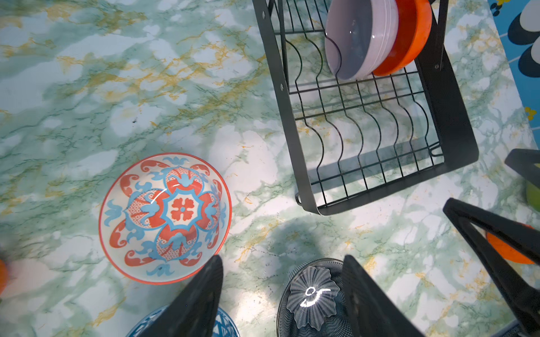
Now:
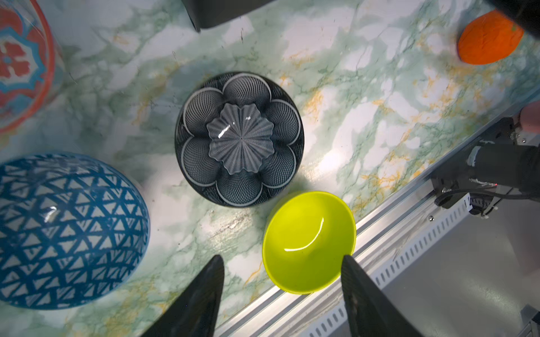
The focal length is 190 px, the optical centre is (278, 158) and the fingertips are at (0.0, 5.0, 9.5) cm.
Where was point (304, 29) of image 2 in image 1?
[367, 208]
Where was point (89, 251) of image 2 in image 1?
out of view
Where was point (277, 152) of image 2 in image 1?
[339, 315]
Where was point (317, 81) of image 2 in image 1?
[372, 249]
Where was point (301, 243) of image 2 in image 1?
out of view
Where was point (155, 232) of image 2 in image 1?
out of view
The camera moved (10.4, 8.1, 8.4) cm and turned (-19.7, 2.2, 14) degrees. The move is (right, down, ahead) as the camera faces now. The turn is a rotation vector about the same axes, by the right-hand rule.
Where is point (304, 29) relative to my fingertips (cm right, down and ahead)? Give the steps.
Same point in image 1: (367, 208)
Lens distortion: small, but non-square pixels can throw off triangulation
Depth ≈ 23.2 cm
Right of the camera ≈ 3.1 cm
Down from the camera ≈ -14.9 cm
From the fingertips = (right, down, depth) − fingertips = (3.1, -14.9, 23.2) − (0.0, 5.0, 9.5) = (3.1, -19.9, 13.7) cm
Would the fingertips close on that exact spot? no
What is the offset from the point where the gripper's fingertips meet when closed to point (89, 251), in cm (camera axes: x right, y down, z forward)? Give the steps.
Same point in image 1: out of view, so can't triangulate
Depth ≈ 17.4 cm
Right of the camera ≈ -17.5 cm
Down from the camera ≈ 8.0 cm
From the fingertips = (right, down, depth) − fingertips = (-17.5, 8.0, 17.4) − (0.0, 5.0, 9.5) = (-17.5, 3.0, 7.9) cm
Would the fingertips close on that exact spot? no
